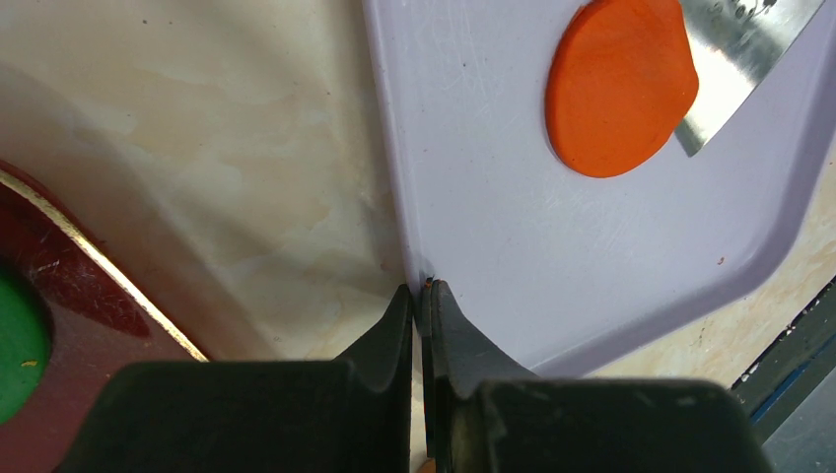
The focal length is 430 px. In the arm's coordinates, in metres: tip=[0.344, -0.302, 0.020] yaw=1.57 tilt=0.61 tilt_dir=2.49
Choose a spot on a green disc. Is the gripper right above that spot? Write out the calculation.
Green disc: pixel (25, 332)
Going straight down, the gripper lands at: (420, 285)
Offset right in the picture ≈ -0.105 m
Offset up in the picture ≈ 0.016 m, after correcting for the viewing angle (in raw pixels, the point is below the landing spot)
Picture right, in the arm's axes = (cos(yaw), sin(yaw)) = (cos(1.57), sin(1.57)) = (0.001, 1.000)
Picture up, in the arm's axes = (-sin(yaw), cos(yaw)) = (-1.000, 0.001)
Move = offset right * picture right + offset up * picture up = -0.105 * (0.001, 1.000) + 0.016 * (-1.000, 0.001) = (-0.016, -0.105) m
Target = tip + move = (0.344, -0.302) + (-0.016, -0.105) = (0.328, -0.407) m
Length of the move = sqrt((-0.016)^2 + (-0.105)^2) = 0.106 m
Lined up (within 0.02 m)? 0.106 >= 0.02, so no
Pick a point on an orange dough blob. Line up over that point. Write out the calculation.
Orange dough blob: pixel (622, 88)
Going straight down, the gripper lands at: (420, 285)
Offset right in the picture ≈ 0.072 m
Offset up in the picture ≈ 0.067 m
Picture right, in the arm's axes = (cos(yaw), sin(yaw)) = (cos(1.57), sin(1.57)) = (0.001, 1.000)
Picture up, in the arm's axes = (-sin(yaw), cos(yaw)) = (-1.000, 0.001)
Move = offset right * picture right + offset up * picture up = 0.072 * (0.001, 1.000) + 0.067 * (-1.000, 0.001) = (-0.067, 0.072) m
Target = tip + move = (0.344, -0.302) + (-0.067, 0.072) = (0.277, -0.230) m
Length of the move = sqrt((-0.067)^2 + 0.072^2) = 0.098 m
Lined up to begin with (within 0.02 m)? 0.098 >= 0.02, so no
